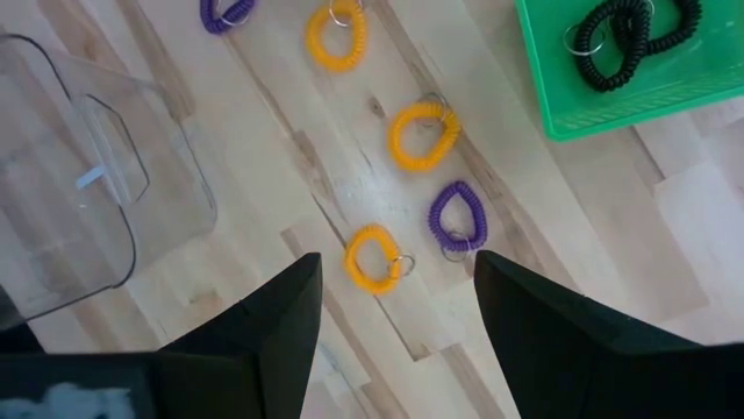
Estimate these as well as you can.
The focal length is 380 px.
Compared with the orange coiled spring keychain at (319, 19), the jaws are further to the right in the image.
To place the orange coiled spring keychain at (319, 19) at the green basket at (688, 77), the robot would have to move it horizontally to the right in the image.
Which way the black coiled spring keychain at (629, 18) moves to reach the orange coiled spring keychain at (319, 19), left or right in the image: left.
